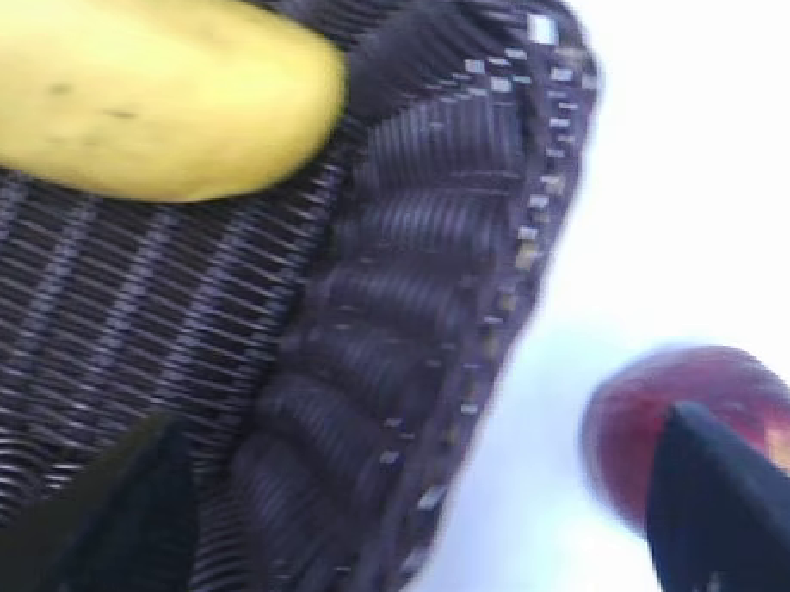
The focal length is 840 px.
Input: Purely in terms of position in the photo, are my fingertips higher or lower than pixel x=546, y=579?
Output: Higher
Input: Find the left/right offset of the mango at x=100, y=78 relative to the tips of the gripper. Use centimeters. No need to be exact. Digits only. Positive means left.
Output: +7
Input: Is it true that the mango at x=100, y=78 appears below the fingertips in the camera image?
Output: No
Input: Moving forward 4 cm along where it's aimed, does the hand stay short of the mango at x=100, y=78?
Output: Yes
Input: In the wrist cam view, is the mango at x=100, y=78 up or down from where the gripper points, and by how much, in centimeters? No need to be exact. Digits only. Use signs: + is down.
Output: -4
